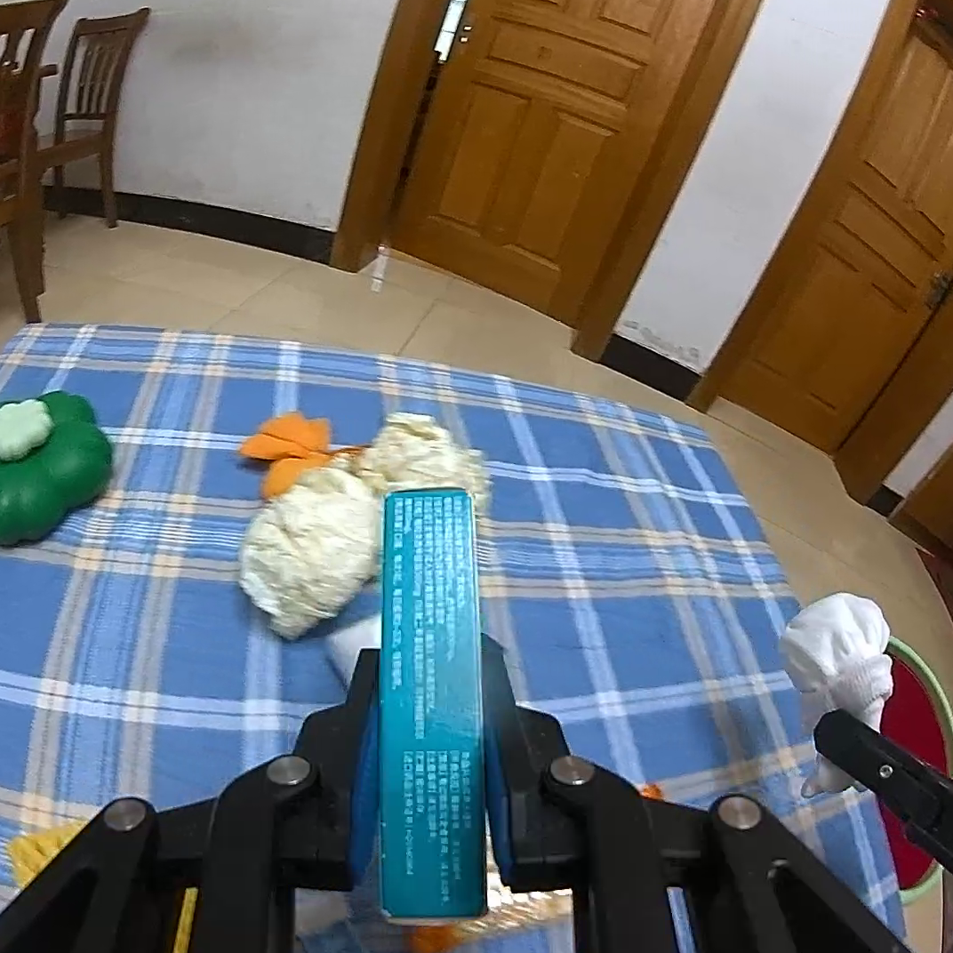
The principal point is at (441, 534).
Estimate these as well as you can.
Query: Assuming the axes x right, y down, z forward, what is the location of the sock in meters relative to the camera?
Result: [0.157, 0.048, 0.167]
